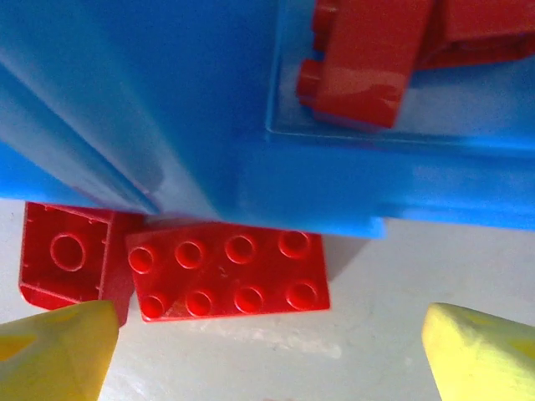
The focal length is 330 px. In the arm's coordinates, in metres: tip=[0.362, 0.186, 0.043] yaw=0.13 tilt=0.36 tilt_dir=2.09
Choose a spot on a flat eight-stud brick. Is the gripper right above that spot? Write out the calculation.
Flat eight-stud brick: at (230, 274)
Where the gripper would land: (273, 307)
Error right in the picture ≈ -0.014 m
Error up in the picture ≈ 0.010 m
Picture right, in the arm's axes = (cos(yaw), sin(yaw)) = (cos(0.13), sin(0.13)) = (0.992, 0.130)
Picture up, in the arm's axes = (-sin(yaw), cos(yaw)) = (-0.130, 0.992)
Move = error right × picture right + error up × picture up = -0.014 × (0.992, 0.130) + 0.010 × (-0.130, 0.992) = (-0.015, 0.008) m
Goal = tip + move = (0.362, 0.186) + (-0.015, 0.008) = (0.347, 0.194) m
Length of the move = √((-0.015)² + 0.008²) = 0.017 m
Lined up (within 0.02 m)? 0.017 < 0.02, so yes
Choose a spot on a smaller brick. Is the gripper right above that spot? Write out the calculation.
Smaller brick: at (71, 259)
Where the gripper would land: (273, 307)
Error right in the picture ≈ -0.068 m
Error up in the picture ≈ 0.011 m
Picture right, in the arm's axes = (cos(yaw), sin(yaw)) = (cos(0.13), sin(0.13)) = (0.992, 0.130)
Picture up, in the arm's axes = (-sin(yaw), cos(yaw)) = (-0.130, 0.992)
Move = error right × picture right + error up × picture up = -0.068 × (0.992, 0.130) + 0.011 × (-0.130, 0.992) = (-0.069, 0.002) m
Goal = tip + move = (0.362, 0.186) + (-0.069, 0.002) = (0.293, 0.188) m
Length of the move = √((-0.069)² + 0.002²) = 0.069 m
Lined up (within 0.02 m)? 0.069 ≥ 0.02, so no
